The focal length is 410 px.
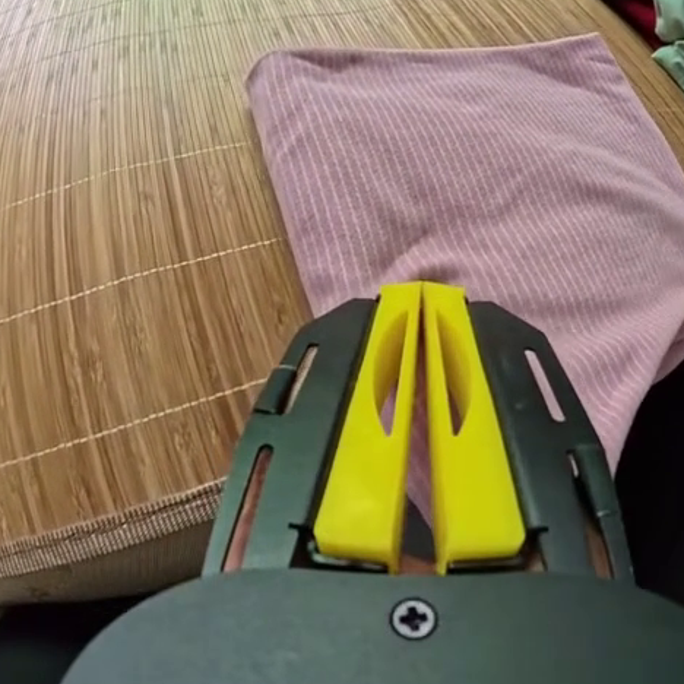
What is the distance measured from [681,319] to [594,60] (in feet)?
0.76

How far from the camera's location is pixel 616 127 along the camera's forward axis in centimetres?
23.8

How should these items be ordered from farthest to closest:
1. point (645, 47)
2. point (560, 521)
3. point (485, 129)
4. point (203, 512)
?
point (645, 47)
point (485, 129)
point (203, 512)
point (560, 521)

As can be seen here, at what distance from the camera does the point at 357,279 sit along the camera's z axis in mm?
194

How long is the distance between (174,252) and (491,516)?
0.687 ft

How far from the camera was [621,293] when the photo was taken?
0.640 feet

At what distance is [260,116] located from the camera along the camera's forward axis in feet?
0.73

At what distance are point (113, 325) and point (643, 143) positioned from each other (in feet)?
1.23

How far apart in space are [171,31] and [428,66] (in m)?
0.22

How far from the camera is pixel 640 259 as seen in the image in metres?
0.20

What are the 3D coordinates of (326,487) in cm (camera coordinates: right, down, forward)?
(-0.3, 2.7, 7.4)

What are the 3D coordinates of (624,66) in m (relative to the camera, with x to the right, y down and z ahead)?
(0.350, -0.349, 0.366)

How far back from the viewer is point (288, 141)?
0.21 m

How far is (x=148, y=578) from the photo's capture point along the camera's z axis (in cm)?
19.9

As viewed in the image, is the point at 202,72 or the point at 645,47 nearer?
the point at 202,72

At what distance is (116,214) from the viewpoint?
21.8 centimetres

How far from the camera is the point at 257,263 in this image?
0.22m

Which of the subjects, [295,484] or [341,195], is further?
[341,195]

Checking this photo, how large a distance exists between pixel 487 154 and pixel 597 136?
10.4 cm

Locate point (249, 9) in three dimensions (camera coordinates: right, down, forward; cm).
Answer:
(-9.4, -28.5, 28.7)

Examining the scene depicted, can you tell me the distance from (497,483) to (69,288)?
0.750 ft

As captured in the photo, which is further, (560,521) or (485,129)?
(485,129)

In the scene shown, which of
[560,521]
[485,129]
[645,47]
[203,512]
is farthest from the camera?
[645,47]
